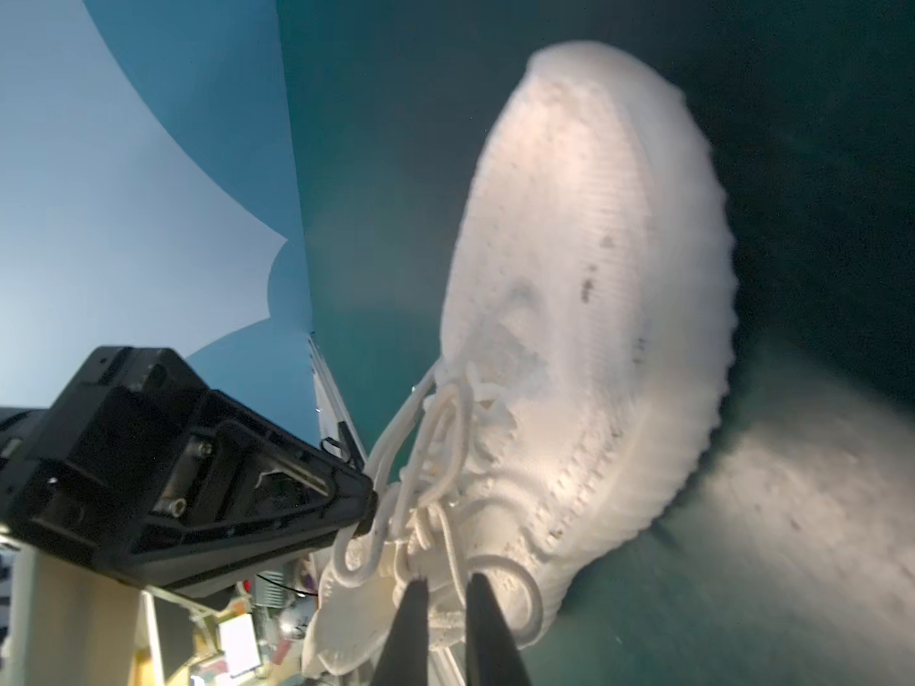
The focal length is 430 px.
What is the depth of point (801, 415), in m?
0.094
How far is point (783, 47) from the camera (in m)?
0.084
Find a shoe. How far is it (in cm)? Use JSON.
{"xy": [574, 377], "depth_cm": 11.1}
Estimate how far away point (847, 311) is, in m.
0.083
